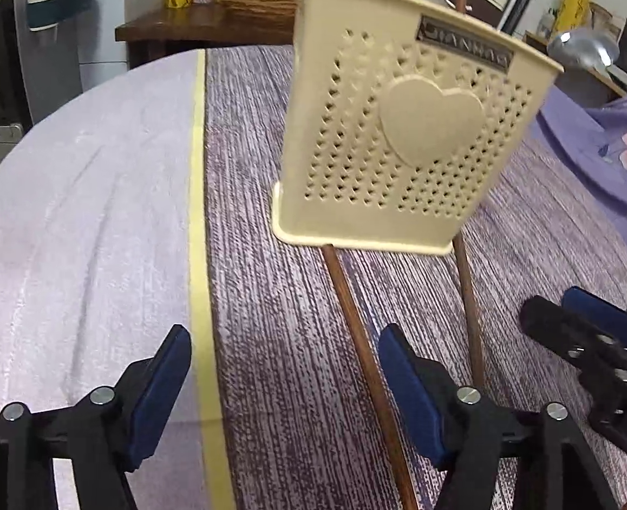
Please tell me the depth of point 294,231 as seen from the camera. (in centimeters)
20.7
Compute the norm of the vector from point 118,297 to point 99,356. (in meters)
0.037
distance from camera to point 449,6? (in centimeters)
62.1
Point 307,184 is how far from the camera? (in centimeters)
18.1
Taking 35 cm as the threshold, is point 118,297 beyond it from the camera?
no
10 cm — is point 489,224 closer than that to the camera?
no
